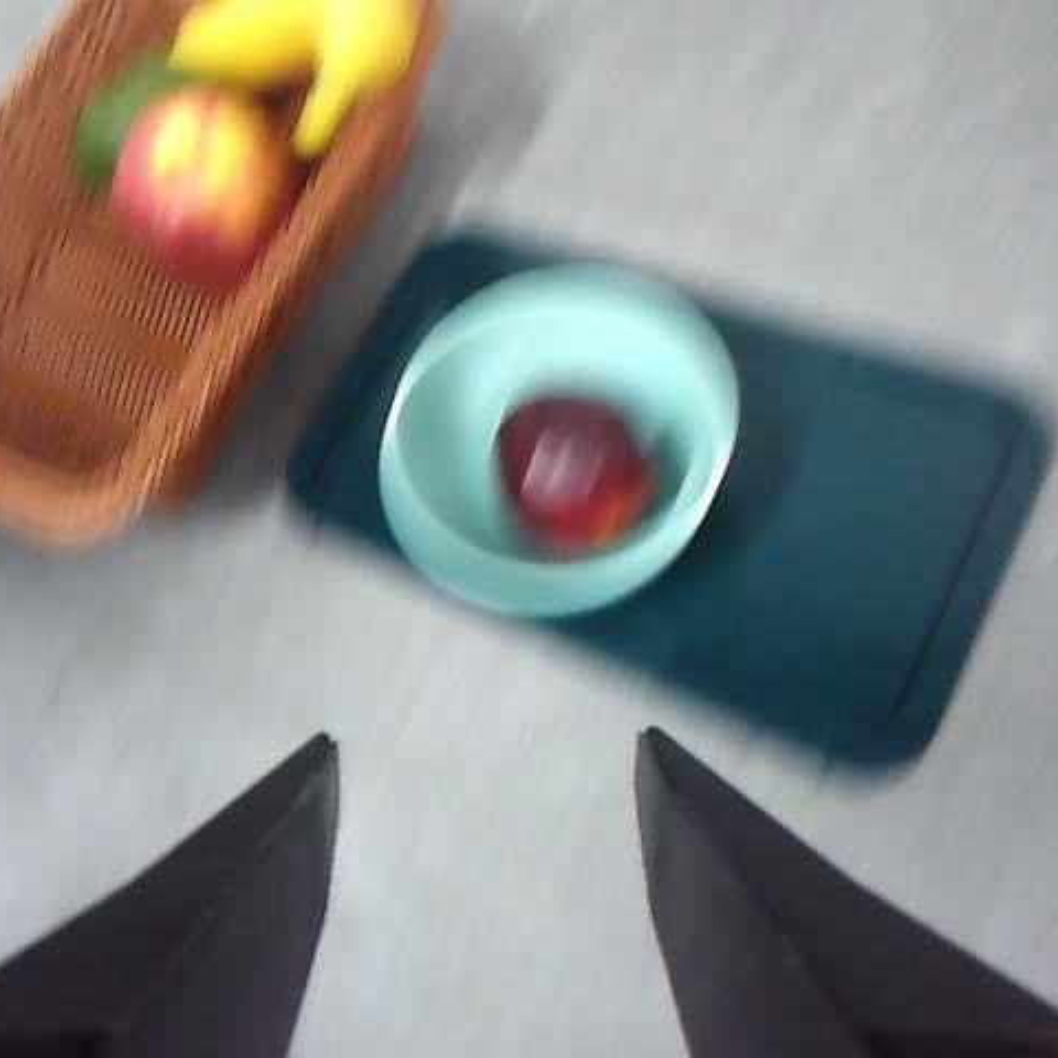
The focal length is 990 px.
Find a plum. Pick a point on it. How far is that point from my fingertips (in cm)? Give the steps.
Where the fingertips would meet: at (490, 764), depth: about 12.3 cm
Plum: at (574, 472), depth: about 33.4 cm
Forward = object depth - fingertip depth = 33.4 - 12.3 = 21.1 cm
Right of the fingertips: about 3.0 cm
Down from the fingertips: about -4.8 cm
Distance = sqrt(forward^2 + right^2 + down^2) = sqrt(21.1^2 + 3.0^2 + (-4.8)^2) = 21.8 cm
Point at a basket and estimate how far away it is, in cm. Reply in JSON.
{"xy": [27, 355], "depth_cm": 47.0}
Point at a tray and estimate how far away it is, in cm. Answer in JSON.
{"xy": [884, 554], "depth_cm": 35.4}
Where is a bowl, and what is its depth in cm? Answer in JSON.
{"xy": [446, 472], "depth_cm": 37.2}
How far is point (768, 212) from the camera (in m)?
0.420
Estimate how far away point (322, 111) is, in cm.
36.9
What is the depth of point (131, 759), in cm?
39.5
